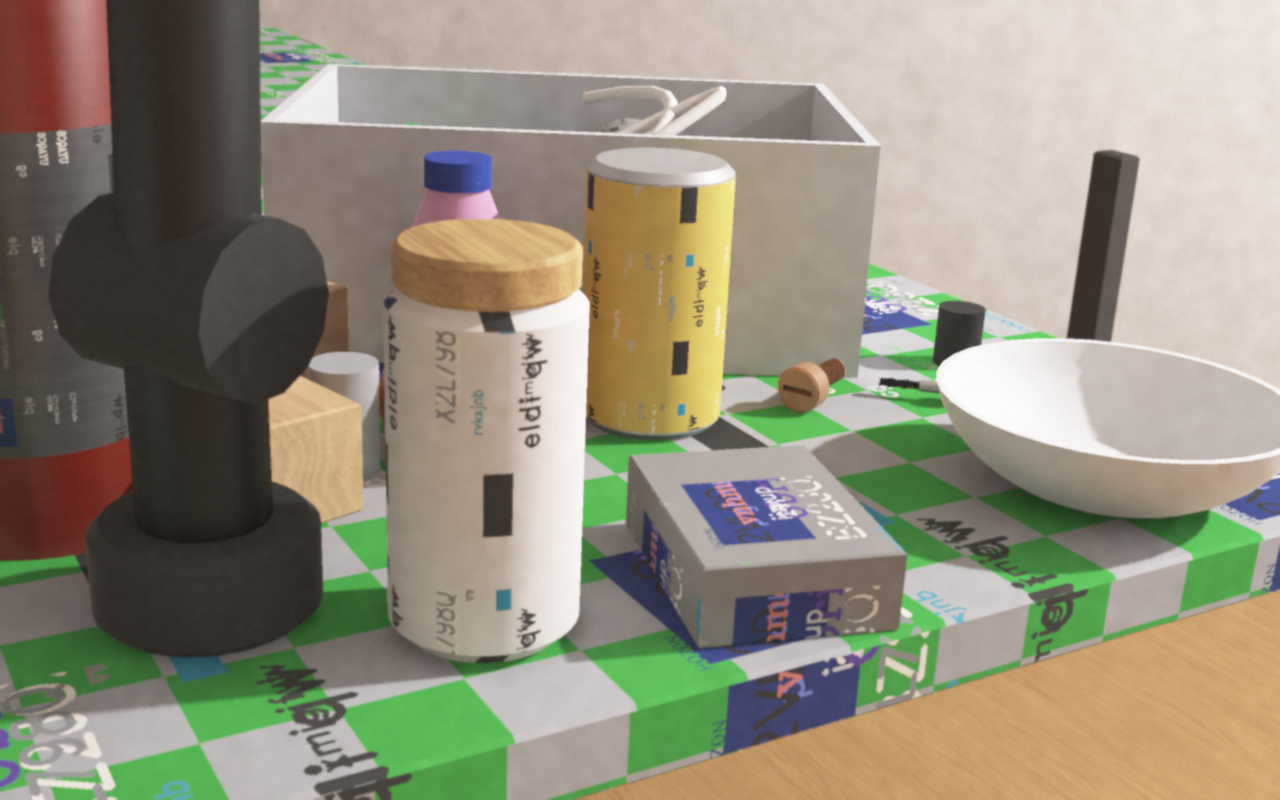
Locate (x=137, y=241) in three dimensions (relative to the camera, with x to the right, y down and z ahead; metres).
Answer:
(-0.152, -0.048, 0.462)

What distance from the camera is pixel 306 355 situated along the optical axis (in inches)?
19.44

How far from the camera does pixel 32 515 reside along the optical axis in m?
0.547

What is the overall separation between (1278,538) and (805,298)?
25.3 cm

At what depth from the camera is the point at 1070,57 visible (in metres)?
2.798

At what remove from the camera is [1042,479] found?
1.992 ft

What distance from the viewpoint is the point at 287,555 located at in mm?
496

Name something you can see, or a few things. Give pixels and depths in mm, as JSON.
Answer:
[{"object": "bolt", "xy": [808, 384], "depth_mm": 723}, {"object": "bowl", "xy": [1116, 420], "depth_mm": 707}]

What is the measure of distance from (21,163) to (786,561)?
0.287m

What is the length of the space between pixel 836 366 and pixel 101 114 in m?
0.373

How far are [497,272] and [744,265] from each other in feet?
1.076

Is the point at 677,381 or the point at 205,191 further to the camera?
the point at 677,381

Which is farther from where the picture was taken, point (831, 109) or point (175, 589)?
point (831, 109)

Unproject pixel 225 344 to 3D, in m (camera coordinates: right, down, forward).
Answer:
(-0.125, -0.017, 0.459)

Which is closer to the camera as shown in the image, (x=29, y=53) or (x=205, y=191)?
(x=205, y=191)

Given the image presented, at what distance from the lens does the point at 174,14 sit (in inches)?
17.28

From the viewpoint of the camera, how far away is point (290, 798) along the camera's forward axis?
1.396 ft

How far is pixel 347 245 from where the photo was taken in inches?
29.67
